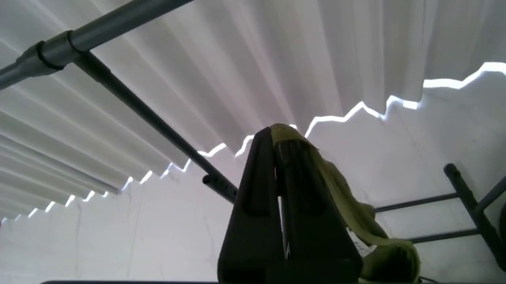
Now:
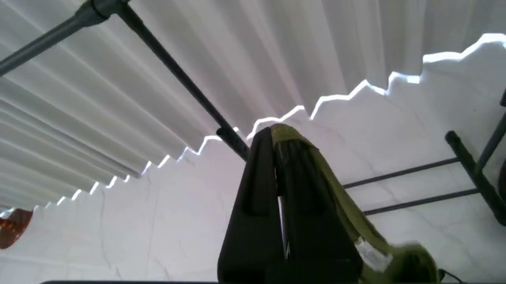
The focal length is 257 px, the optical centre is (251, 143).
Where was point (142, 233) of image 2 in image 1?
[120, 254]
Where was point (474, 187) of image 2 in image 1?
[474, 227]
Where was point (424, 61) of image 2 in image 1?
[424, 86]
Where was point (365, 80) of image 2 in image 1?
[362, 102]
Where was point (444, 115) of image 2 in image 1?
[443, 145]
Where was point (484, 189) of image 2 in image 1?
[484, 230]
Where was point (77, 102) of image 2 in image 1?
[49, 115]
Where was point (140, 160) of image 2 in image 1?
[121, 176]
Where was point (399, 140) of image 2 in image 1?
[396, 170]
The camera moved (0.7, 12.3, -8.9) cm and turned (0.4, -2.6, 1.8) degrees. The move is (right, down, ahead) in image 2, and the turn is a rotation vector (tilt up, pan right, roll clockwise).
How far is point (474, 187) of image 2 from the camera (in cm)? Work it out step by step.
Match in image 1: (474, 227)
Lens distortion: small
With the camera's turn undone = (474, 227) rotated by (-0.4, 2.6, -1.8) degrees = (499, 225)
Disparity in y = 225 - 187 = 38 px
Pixels from centre = 225 - 143 = 82 px
Depth = (focal length * move down - pixels from centre * move ahead) / disparity = (257 * 12.3 - 82 * (-8.9)) / 38 = (3161.1 - (-729.8)) / 38 = 3890.9 / 38 = 102.4 cm
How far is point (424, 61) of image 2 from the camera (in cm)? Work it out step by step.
Match in image 1: (424, 86)
Lens distortion: small
With the camera's turn undone = (424, 86) rotated by (-0.4, 2.6, -1.8) degrees = (439, 80)
Disparity in y = 80 - 61 = 19 px
Pixels from centre = 80 - 143 = -63 px
Depth = (focal length * move down - pixels from centre * move ahead) / disparity = (257 * 12.3 - (-63) * (-8.9)) / 19 = (3161.1 - 560.7) / 19 = 2600.4 / 19 = 136.9 cm
